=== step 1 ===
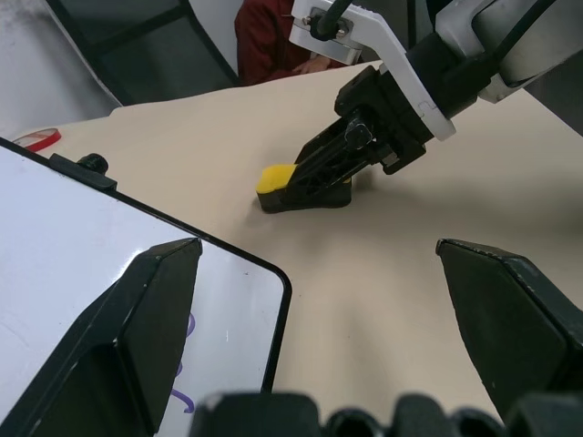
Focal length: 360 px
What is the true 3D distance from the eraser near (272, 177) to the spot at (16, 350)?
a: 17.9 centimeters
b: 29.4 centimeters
a
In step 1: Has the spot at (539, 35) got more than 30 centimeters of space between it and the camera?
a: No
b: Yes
a
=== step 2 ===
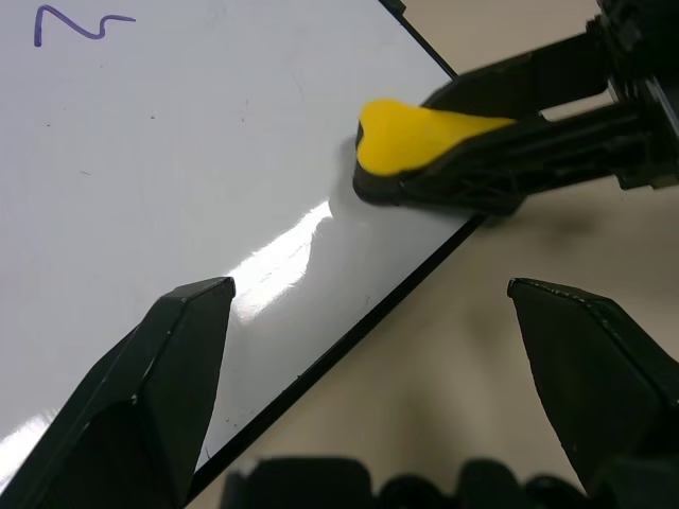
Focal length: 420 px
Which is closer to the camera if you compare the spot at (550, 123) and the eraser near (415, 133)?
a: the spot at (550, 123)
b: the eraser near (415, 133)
a
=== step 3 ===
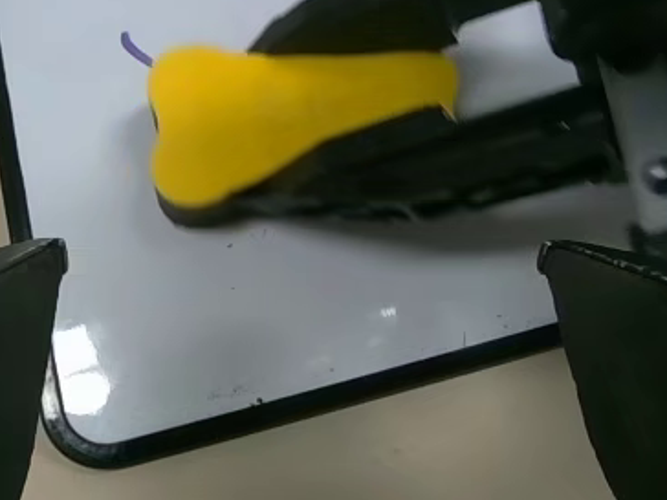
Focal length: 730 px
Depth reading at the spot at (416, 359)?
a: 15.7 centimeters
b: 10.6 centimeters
a
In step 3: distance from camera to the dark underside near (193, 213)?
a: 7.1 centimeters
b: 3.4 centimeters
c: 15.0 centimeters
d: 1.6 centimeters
c
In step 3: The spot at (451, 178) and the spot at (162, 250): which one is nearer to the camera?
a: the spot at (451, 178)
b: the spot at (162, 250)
a
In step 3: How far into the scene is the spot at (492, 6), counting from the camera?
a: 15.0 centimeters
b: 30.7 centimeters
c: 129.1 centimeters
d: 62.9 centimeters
a
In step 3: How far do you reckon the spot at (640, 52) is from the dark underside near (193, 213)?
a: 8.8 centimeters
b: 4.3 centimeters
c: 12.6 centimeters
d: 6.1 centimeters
a
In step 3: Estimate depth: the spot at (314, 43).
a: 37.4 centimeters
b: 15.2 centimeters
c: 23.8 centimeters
b
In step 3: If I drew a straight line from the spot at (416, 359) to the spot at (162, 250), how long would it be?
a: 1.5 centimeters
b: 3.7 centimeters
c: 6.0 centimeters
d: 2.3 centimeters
c
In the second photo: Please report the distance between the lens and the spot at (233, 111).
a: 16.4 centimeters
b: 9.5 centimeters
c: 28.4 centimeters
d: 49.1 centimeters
a
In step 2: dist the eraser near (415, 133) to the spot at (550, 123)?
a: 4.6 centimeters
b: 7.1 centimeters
a
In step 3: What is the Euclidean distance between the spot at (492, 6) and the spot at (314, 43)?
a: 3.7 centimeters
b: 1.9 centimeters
a
